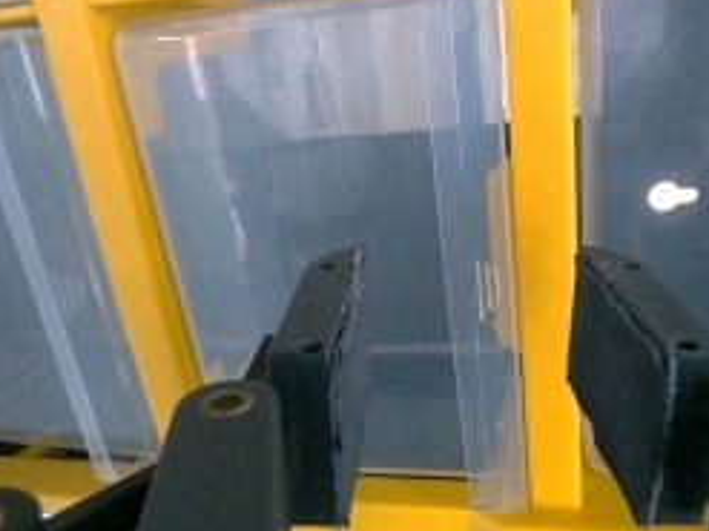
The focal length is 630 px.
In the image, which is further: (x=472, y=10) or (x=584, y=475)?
(x=584, y=475)

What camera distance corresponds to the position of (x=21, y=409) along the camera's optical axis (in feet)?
0.631

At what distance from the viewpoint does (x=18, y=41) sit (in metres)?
0.134

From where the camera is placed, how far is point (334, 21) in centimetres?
12.2

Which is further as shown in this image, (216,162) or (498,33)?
(216,162)

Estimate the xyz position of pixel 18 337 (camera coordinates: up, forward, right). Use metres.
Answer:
(-0.020, 0.183, -0.092)

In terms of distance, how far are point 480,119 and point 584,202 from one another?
28 mm

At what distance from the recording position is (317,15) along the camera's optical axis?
0.123 m

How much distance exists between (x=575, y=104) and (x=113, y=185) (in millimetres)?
99

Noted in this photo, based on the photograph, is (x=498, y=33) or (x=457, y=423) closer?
(x=498, y=33)

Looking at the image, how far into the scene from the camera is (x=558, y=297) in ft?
0.403

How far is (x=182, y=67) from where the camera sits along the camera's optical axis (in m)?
0.134

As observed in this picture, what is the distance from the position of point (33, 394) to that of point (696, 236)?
0.592ft

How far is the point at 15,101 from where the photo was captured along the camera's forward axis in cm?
13.9

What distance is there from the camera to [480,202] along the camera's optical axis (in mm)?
120

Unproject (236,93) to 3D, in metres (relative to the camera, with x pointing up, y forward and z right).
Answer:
(0.036, 0.134, -0.024)

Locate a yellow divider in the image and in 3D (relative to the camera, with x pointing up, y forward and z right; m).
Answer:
(541, 205), at (0.012, 0.117, 0.036)
